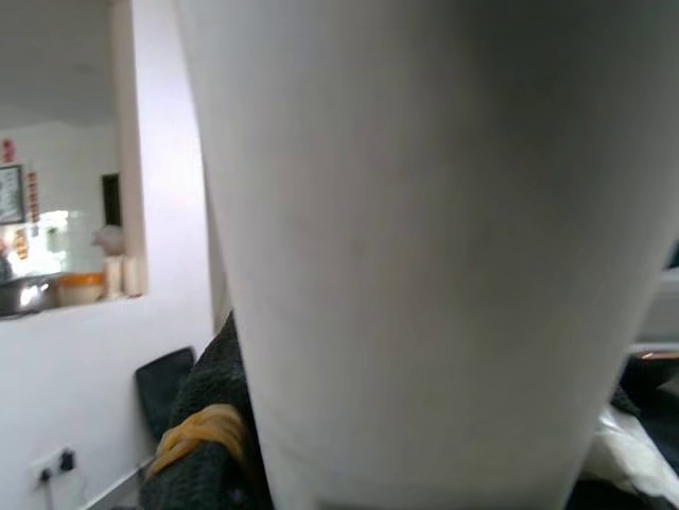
Query: What distance separates pixel (485, 34) from the camera (centimetres)? Roughly is fine.
Result: About 5 centimetres.
Query: Could you estimate how far pixel (347, 415) is from the camera (centimetres)? Roughly is fine.
Result: I'd say 6 centimetres.
Query: Depth reading at pixel (256, 242) (centimetres)? Roughly is fine.
Result: Somewhere near 6 centimetres.
Query: What's the distance from my viewpoint to pixel (542, 420) (centimetres)? Roughly is fine.
Result: Around 6 centimetres.
Query: Give the depth of pixel (421, 438) relative to the camera. Answer in centimetres. Roughly is fine.
Result: Approximately 6 centimetres.
Query: Checking: how far is pixel (361, 439) from my camera right now (centimetres)? Roughly is fine.
Result: Pixel (361, 439) sits about 6 centimetres away.
